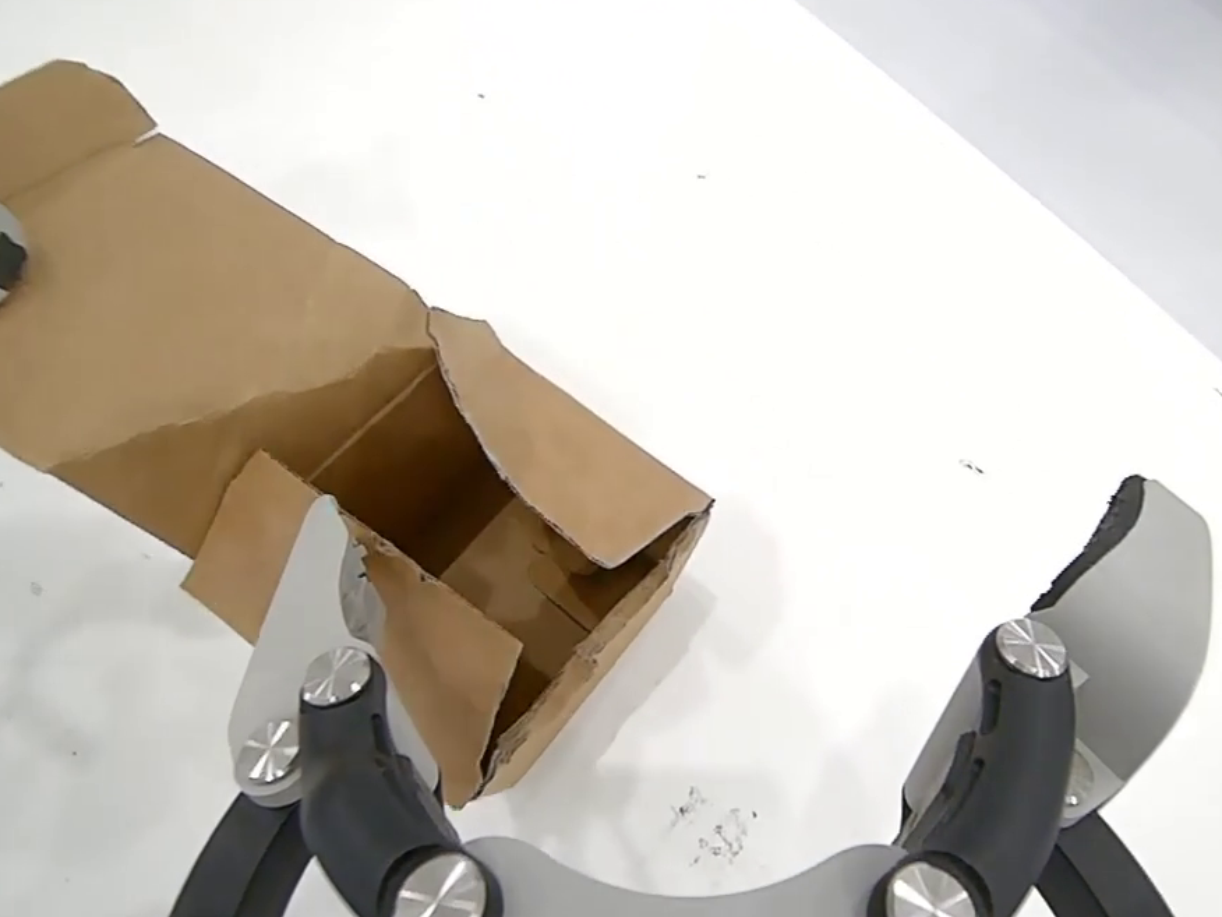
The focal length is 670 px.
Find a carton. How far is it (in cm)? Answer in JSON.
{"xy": [189, 355], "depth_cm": 13.1}
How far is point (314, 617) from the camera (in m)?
0.096
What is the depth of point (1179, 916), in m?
0.211
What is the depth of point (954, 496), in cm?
26.1
